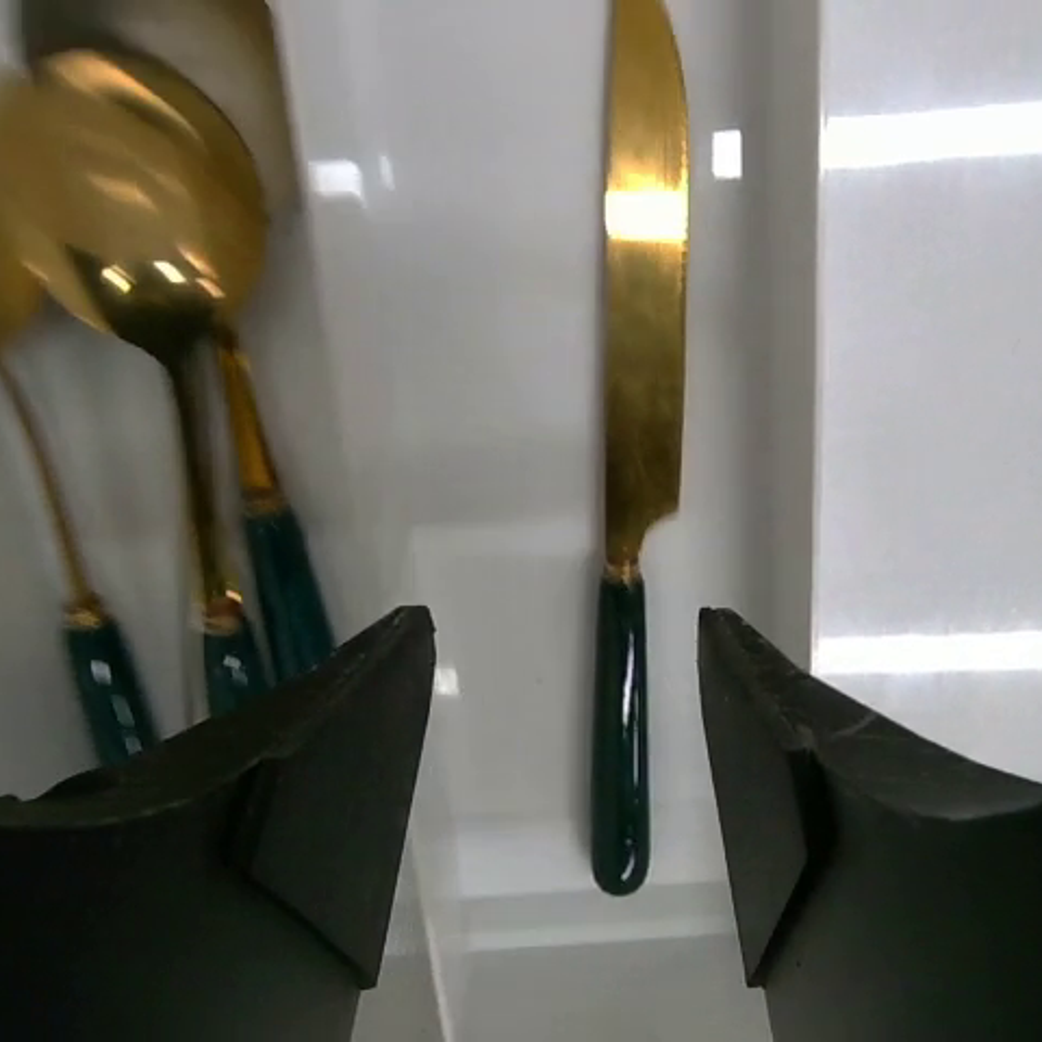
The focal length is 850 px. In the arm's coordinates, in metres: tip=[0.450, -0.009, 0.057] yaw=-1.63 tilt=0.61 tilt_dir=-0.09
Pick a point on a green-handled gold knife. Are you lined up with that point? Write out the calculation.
Green-handled gold knife: at (645, 179)
Going straight down, the gripper lands at: (562, 560)
Offset right in the image ≈ 0.017 m
Offset up in the image ≈ 0.076 m
Image right, in the arm's axes = (cos(yaw), sin(yaw)) = (cos(-1.63), sin(-1.63)) = (-0.059, -0.998)
Image up, in the arm's axes = (-sin(yaw), cos(yaw)) = (0.998, -0.059)
Move = offset right × image right + offset up × image up = 0.017 × (-0.059, -0.998) + 0.076 × (0.998, -0.059) = (0.075, -0.021) m
Goal = tip + move = (0.450, -0.009) + (0.075, -0.021) = (0.525, -0.030) m
Length of the move = √(0.075² + (-0.021)²) = 0.078 m
Lined up (within 0.02 m)? 0.078 ≥ 0.02, so no
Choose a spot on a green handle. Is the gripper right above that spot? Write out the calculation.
Green handle: at (621, 663)
Going straight down, the gripper lands at: (562, 560)
Offset right in the image ≈ 0.012 m
Offset up in the image ≈ -0.022 m
Image right, in the arm's axes = (cos(yaw), sin(yaw)) = (cos(-1.63), sin(-1.63)) = (-0.059, -0.998)
Image up, in the arm's axes = (-sin(yaw), cos(yaw)) = (0.998, -0.059)
Move = offset right × image right + offset up × image up = 0.012 × (-0.059, -0.998) + (-0.022) × (0.998, -0.059) = (-0.023, -0.011) m
Goal = tip + move = (0.450, -0.009) + (-0.023, -0.011) = (0.427, -0.020) m
Length of the move = √((-0.023)² + (-0.011)²) = 0.025 m
Lined up (within 0.02 m)? 0.025 ≥ 0.02, so no
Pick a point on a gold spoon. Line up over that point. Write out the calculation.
Gold spoon: at (1, 294)
Going straight down, the gripper lands at: (562, 560)
Offset right in the image ≈ -0.100 m
Offset up in the image ≈ 0.056 m
Image right, in the arm's axes = (cos(yaw), sin(yaw)) = (cos(-1.63), sin(-1.63)) = (-0.059, -0.998)
Image up, in the arm's axes = (-sin(yaw), cos(yaw)) = (0.998, -0.059)
Move = offset right × image right + offset up × image up = -0.100 × (-0.059, -0.998) + 0.056 × (0.998, -0.059) = (0.062, 0.096) m
Goal = tip + move = (0.450, -0.009) + (0.062, 0.096) = (0.512, 0.087) m
Length of the move = √(0.062² + 0.096²) = 0.114 m
Lined up before moving (within 0.02 m)? 0.114 ≥ 0.02, so no
